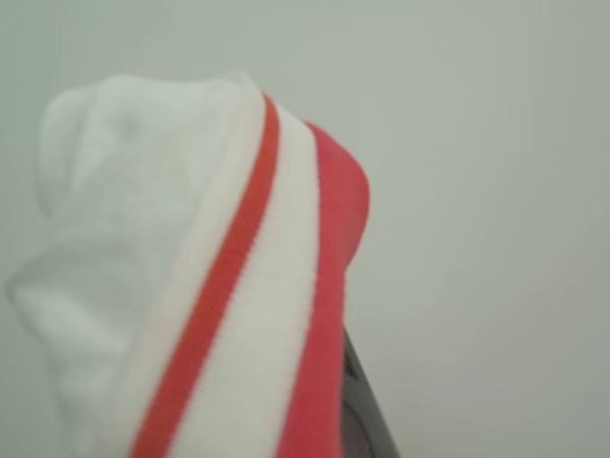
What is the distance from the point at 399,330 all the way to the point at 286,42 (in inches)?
12.70

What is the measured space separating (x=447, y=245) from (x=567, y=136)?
15.7cm

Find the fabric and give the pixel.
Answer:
(202, 311)

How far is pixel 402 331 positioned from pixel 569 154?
9.77 inches

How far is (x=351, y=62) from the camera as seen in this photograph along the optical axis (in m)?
0.452

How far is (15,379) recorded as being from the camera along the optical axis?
1.708 ft

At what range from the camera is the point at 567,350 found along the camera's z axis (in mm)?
479

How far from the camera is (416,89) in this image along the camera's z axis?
452 mm

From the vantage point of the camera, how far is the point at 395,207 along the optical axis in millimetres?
469

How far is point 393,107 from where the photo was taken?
45.5 centimetres

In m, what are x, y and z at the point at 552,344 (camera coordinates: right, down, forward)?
(0.277, 0.129, 0.479)

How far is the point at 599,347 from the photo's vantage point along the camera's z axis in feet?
1.563

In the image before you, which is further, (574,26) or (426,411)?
(426,411)

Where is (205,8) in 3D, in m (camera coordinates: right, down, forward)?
(-0.099, -0.216, 0.453)

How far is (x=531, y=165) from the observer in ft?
1.489

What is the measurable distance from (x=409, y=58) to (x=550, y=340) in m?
0.339
